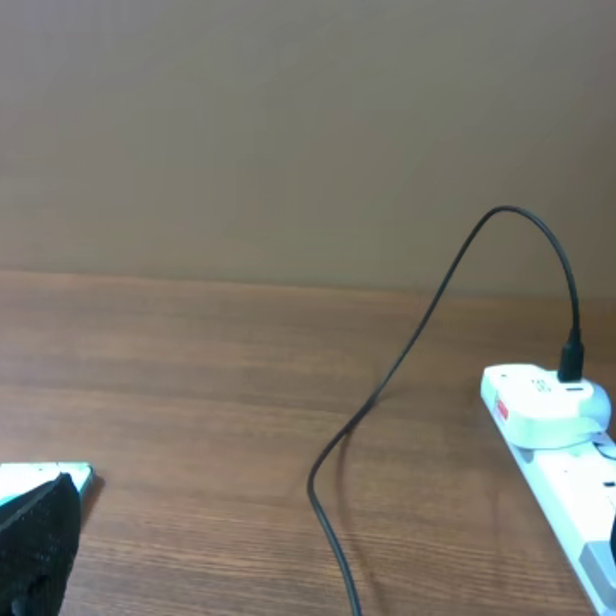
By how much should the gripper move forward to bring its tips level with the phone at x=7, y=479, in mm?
That'd be 193 mm.
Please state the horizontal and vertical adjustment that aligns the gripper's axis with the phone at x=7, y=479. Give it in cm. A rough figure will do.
It's 21 cm left and 17 cm down in the gripper's frame.
